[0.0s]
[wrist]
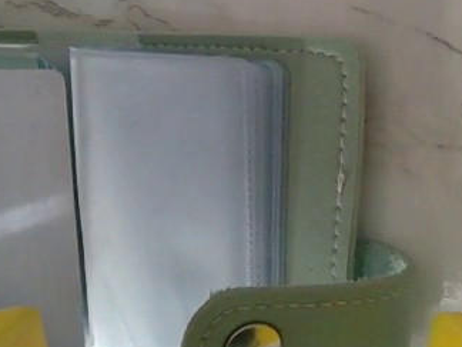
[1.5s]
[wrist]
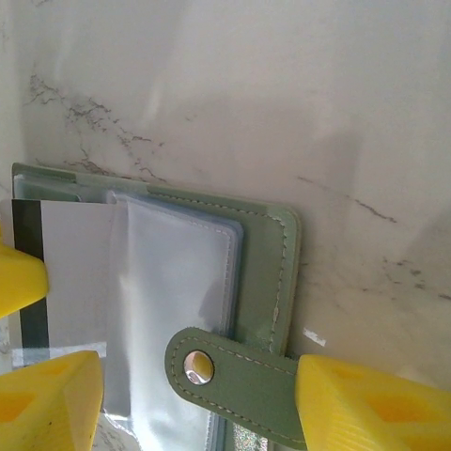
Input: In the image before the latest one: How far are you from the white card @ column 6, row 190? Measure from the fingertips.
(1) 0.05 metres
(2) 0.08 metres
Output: (2)
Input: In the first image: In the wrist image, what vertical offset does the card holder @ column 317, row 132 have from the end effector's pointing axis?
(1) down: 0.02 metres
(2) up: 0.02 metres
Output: (2)
